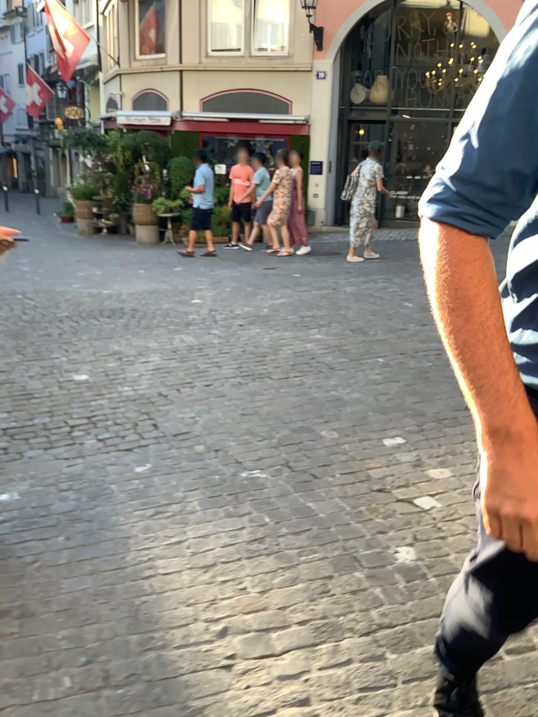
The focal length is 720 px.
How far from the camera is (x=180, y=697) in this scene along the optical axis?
1843 millimetres

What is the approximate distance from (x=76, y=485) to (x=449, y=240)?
2578 millimetres

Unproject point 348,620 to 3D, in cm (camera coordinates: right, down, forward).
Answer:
(24, 79, 216)

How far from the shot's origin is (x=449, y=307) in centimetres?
95

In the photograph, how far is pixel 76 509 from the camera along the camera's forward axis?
9.64 feet

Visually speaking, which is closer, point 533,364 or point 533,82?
point 533,82

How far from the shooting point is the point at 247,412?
4.09 m

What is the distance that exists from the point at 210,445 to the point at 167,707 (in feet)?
6.07

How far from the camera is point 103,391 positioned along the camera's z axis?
456 centimetres

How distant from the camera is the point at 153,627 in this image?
213 centimetres

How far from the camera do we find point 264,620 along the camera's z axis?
2161 millimetres

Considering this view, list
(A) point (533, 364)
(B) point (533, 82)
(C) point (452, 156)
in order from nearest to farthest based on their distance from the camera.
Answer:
1. (B) point (533, 82)
2. (C) point (452, 156)
3. (A) point (533, 364)

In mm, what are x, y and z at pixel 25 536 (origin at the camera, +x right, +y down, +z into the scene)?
(-917, 671, 2712)

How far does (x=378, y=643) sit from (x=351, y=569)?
0.40 m

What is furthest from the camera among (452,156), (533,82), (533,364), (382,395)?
(382,395)

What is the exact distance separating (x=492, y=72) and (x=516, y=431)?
1.44ft

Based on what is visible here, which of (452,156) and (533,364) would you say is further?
(533,364)

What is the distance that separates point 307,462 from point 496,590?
218 cm

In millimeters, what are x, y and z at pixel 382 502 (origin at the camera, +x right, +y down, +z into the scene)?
(462, 589, 2934)

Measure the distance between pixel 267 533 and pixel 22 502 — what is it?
1.07 m

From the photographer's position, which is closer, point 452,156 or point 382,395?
point 452,156

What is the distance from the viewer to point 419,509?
2.87 m

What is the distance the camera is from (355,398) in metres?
4.28
